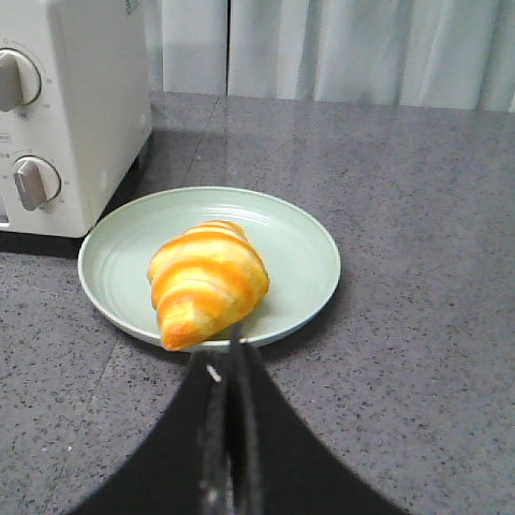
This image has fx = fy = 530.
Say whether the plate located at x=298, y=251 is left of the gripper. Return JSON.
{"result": false}
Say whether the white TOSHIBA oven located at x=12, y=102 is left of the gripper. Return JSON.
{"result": true}
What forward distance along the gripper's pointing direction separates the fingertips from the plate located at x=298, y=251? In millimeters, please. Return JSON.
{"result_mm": 305}
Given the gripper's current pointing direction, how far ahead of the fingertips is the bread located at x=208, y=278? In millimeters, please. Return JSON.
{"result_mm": 201}
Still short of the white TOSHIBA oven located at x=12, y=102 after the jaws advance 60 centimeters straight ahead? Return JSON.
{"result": false}
